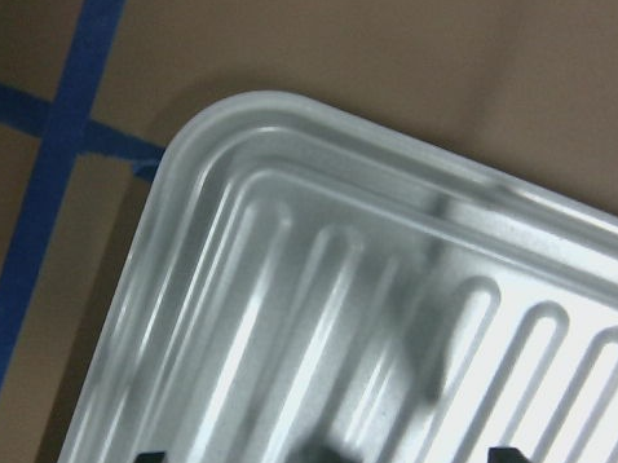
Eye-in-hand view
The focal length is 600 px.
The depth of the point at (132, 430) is 6.6 in.
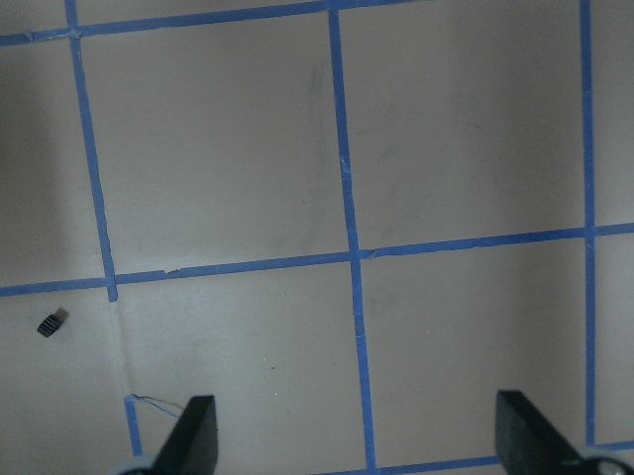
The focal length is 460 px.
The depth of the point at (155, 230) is 18.0 in.
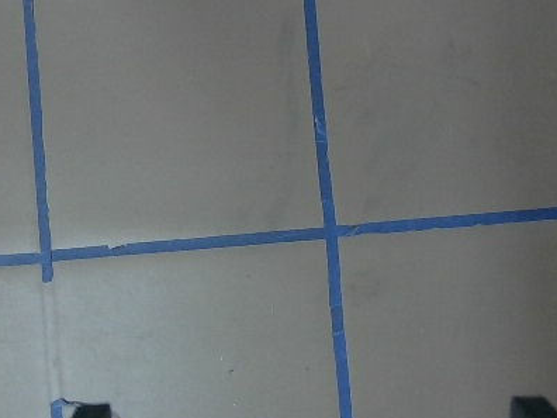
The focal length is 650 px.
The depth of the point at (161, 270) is 22.1 in.
